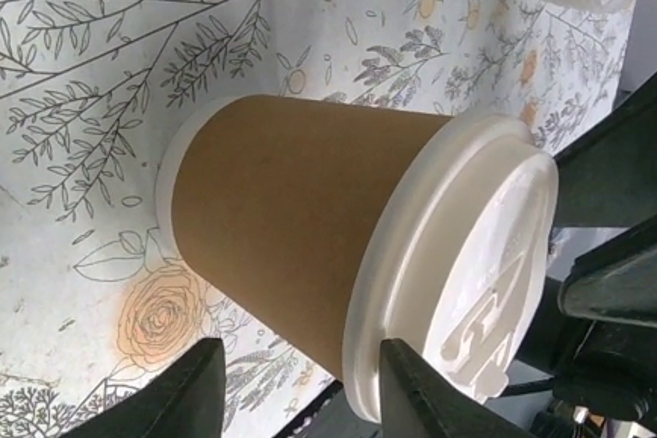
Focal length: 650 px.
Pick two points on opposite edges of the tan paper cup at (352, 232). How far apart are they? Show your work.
Actual span ≈ 7.3 cm
Edges: (340, 379), (363, 107)
Span in the image = √((363 − 340)² + (379 − 107)²) = 273 px
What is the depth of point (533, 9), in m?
0.38
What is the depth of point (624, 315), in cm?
17.4
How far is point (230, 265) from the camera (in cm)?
18.8
